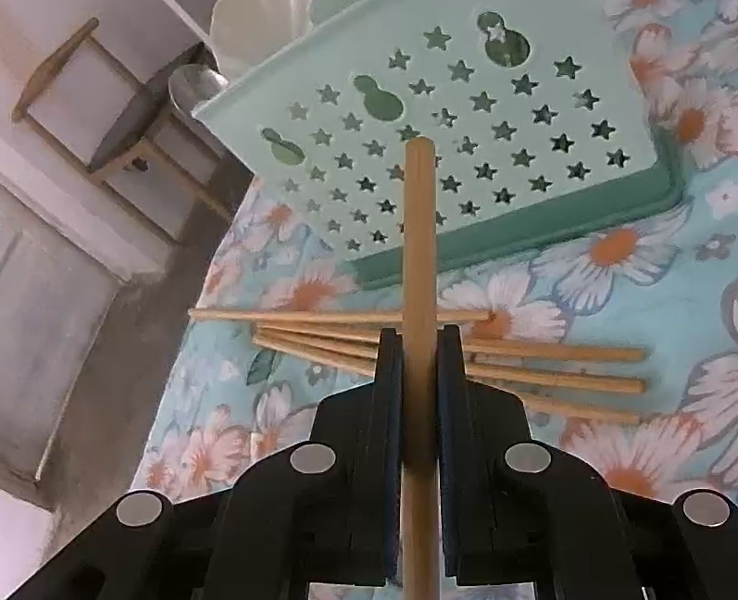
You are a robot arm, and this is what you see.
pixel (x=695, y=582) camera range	5.6 centimeters.
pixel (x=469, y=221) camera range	26.7 centimeters.
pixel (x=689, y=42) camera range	25.2 centimeters.
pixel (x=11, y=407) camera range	157.4 centimeters.
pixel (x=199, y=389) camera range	36.6 centimeters.
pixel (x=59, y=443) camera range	162.4 centimeters.
